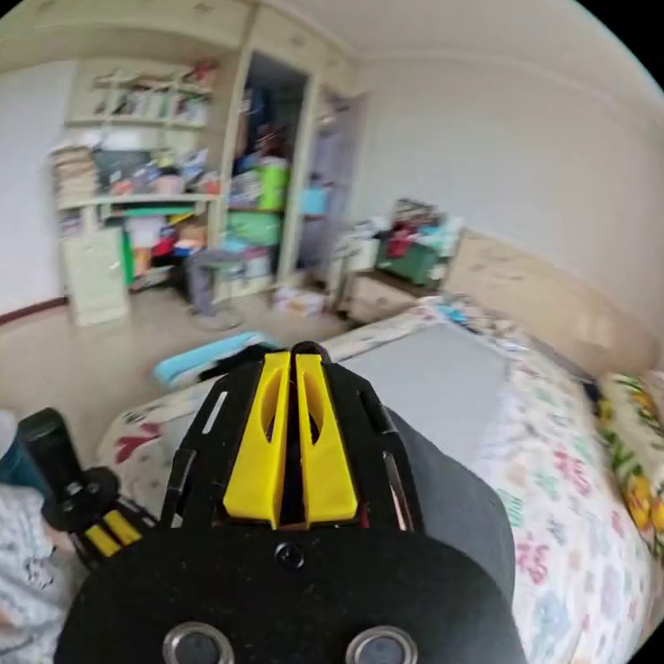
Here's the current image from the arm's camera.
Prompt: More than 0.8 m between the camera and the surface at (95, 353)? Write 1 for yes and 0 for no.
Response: 1

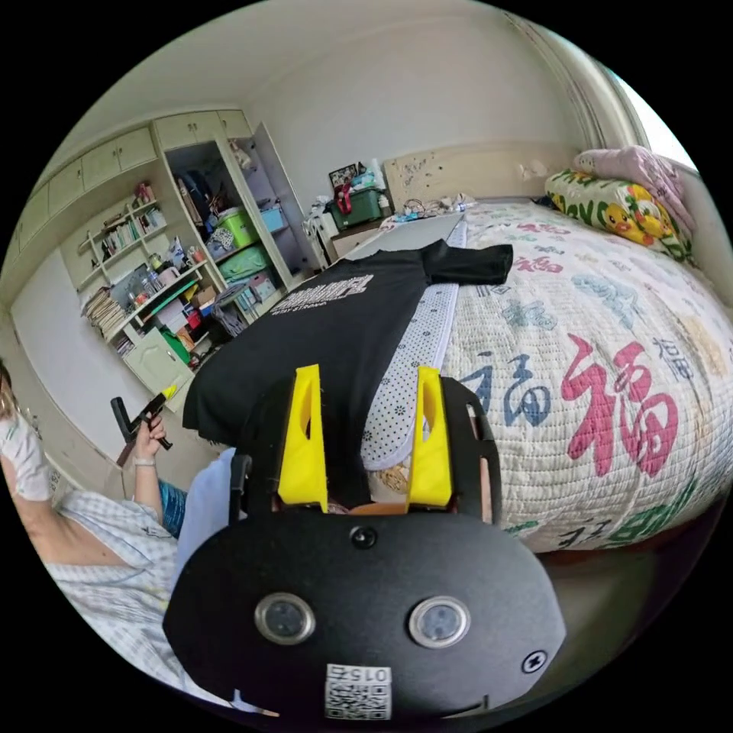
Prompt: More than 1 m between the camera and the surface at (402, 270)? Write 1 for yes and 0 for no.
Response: 0

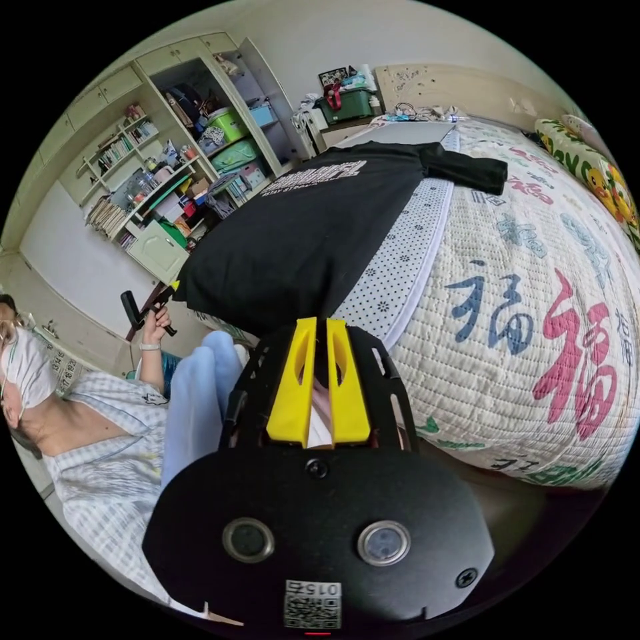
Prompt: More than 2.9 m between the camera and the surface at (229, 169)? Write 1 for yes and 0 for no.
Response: 0

